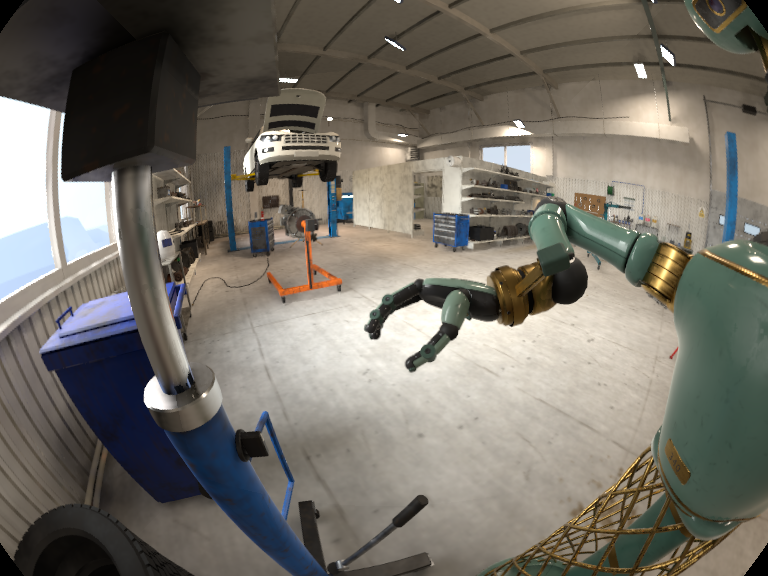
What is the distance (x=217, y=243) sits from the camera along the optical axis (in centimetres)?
845.2

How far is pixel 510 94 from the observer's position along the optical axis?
335.37 inches

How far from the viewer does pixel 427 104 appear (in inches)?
452.70

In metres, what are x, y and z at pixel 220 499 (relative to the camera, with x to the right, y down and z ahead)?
(-0.207, 0.268, 0.236)

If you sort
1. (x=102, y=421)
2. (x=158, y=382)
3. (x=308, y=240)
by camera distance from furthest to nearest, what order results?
(x=308, y=240) → (x=102, y=421) → (x=158, y=382)

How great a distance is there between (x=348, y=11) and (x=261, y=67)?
7.419 m

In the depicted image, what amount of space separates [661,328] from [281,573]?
4283mm

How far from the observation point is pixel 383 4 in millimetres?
3920

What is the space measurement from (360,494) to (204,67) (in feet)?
4.789

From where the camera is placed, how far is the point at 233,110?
851.8cm

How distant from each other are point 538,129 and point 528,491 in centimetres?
1060.1

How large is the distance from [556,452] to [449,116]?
46.180 feet

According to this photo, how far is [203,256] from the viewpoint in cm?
637.9

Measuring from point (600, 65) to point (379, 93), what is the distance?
8.904 m

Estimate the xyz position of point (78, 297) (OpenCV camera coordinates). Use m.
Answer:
(-2.069, 0.064, 1.053)

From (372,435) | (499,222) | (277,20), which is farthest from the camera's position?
(499,222)

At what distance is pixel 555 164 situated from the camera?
26.230ft

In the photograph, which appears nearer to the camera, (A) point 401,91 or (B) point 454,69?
(B) point 454,69

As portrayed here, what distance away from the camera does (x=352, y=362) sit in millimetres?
2119

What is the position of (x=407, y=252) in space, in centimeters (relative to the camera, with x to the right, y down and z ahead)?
(51.5, -77.9, 604.6)

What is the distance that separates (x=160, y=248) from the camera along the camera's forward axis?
224.4 centimetres

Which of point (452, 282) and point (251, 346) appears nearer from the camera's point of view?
point (452, 282)
